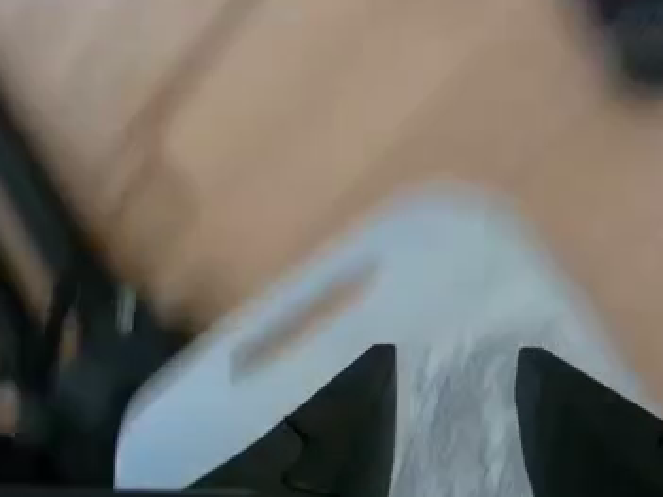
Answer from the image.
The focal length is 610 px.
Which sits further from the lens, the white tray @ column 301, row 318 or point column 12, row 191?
point column 12, row 191

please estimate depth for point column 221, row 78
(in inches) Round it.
about 11 inches

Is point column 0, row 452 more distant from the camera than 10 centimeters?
yes

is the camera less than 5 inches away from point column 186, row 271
no

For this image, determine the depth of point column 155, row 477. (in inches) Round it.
about 9 inches

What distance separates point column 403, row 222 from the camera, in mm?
about 233 millimeters

